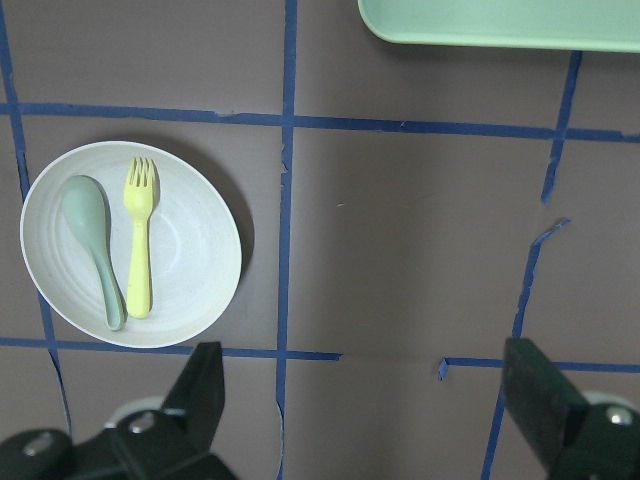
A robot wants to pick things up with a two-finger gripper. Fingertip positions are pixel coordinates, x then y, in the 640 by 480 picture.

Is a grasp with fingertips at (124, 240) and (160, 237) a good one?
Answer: Yes

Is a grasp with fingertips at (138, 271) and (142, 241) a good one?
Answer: No

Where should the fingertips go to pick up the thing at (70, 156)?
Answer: [[123, 256], [157, 256]]

